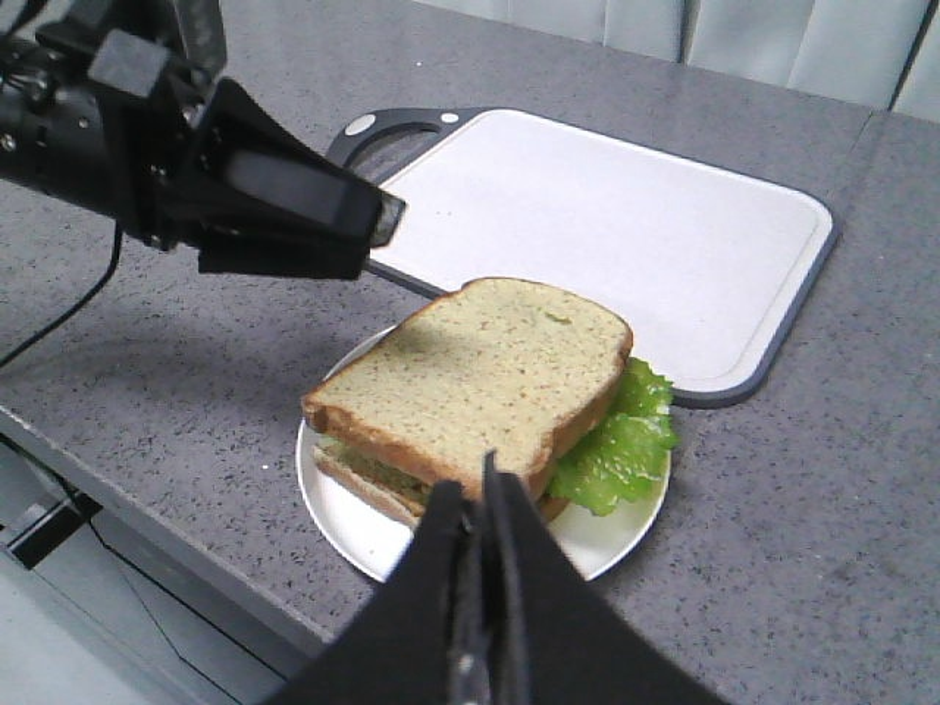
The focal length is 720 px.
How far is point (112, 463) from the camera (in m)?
0.376
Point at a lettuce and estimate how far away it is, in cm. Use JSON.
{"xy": [619, 463], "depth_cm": 32.7}
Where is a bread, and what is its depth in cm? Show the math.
Location: (507, 366)
Edge pixels: (382, 340), (593, 427)
Span in pixels = √((593 − 382)² + (427 − 340)²) = 228 px
Real span ≈ 10.9 cm
Distance = focal length × real span / span in pixels = 720 × 10.9 / 228 = 34.4 cm
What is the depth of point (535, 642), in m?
0.070
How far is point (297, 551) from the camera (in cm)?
33.7
